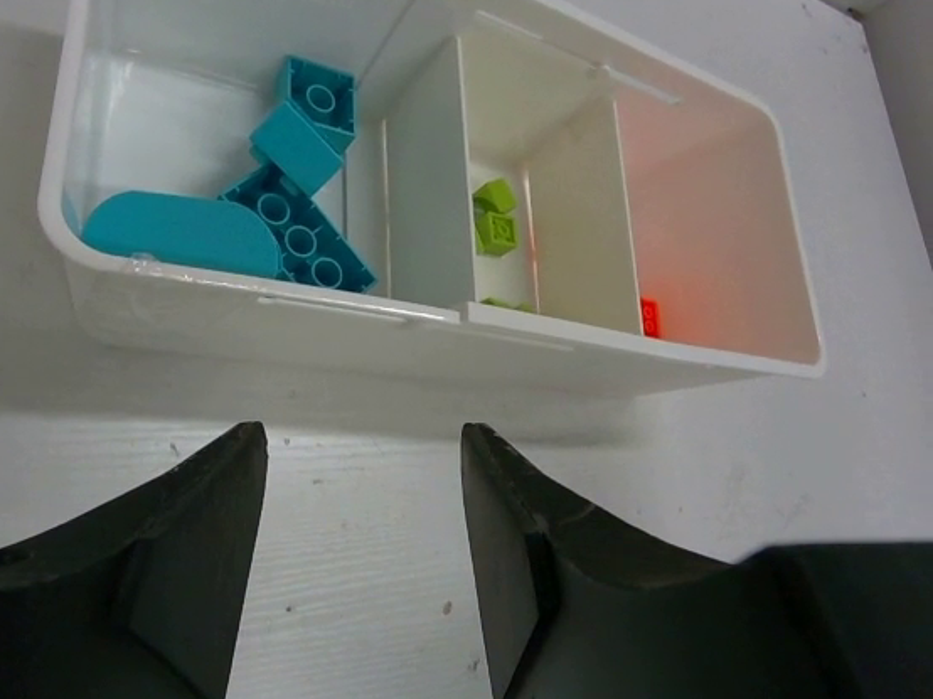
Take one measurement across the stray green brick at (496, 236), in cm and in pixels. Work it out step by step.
True size ≈ 2.1 cm
Edge pixels: (496, 213), (496, 256)
Size in the image = 256 − 213 = 43 px
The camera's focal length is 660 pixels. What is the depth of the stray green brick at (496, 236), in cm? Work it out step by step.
Distance from the camera = focal length × true size / size in the image = 660 × 2.1 / 43 = 32.2 cm
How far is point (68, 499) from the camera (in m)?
0.219
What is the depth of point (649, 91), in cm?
30.5
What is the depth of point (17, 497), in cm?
21.2
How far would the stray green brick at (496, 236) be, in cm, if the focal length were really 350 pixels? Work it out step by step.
Distance from the camera = focal length × true size / size in the image = 350 × 2.1 / 43 = 17.1 cm
